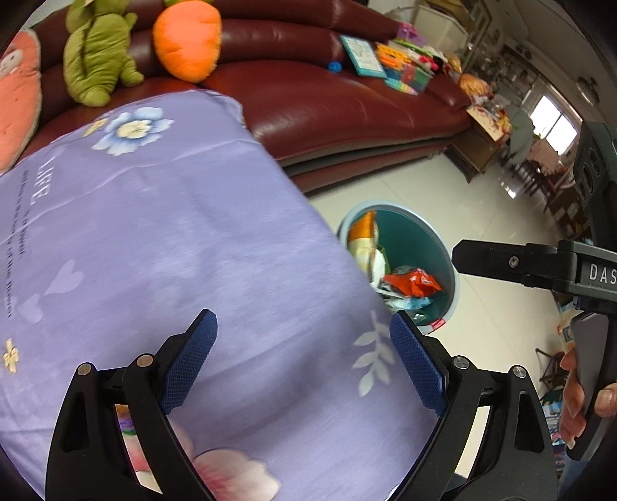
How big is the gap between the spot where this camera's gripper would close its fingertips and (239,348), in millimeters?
74

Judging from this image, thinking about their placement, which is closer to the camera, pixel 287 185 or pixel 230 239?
pixel 230 239

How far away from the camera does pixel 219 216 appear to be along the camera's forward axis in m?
0.224

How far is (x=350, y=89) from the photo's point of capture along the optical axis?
693 mm

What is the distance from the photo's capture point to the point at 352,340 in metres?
0.194

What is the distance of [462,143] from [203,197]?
77.43 inches

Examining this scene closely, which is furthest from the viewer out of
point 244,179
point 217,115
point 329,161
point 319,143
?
point 329,161

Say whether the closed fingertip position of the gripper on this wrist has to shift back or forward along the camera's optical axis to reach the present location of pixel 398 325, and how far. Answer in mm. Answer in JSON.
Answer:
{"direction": "back", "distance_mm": 26}

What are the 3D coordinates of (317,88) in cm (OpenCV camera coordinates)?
(5.1, -52.0, 63.0)

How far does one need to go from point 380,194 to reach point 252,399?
1.108 m

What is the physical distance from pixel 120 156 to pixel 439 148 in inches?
66.83

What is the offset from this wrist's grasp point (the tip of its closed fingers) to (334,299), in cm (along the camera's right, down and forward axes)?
(3.0, 0.9, 7.9)

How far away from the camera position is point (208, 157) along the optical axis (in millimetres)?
264

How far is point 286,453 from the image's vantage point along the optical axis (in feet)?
0.433

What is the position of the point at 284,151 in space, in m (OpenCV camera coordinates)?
(-0.042, -0.235, 0.527)

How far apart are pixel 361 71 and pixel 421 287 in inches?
43.49

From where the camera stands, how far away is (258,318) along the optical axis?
18.5 cm

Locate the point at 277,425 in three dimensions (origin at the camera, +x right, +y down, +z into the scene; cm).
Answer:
(-1.8, 13.2, 14.3)

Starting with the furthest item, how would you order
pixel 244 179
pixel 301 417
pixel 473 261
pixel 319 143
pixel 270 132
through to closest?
pixel 319 143 > pixel 270 132 > pixel 244 179 > pixel 301 417 > pixel 473 261

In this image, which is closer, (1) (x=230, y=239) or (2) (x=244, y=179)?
(1) (x=230, y=239)

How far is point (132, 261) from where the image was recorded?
0.179 meters

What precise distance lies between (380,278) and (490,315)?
3.211 ft

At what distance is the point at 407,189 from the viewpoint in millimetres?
1189

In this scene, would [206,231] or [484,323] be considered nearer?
[206,231]

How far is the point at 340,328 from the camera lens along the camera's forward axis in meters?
0.197

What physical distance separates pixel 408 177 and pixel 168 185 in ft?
4.415

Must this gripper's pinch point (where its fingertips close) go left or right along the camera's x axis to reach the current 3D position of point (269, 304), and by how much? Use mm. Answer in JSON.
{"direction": "left", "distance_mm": 26}
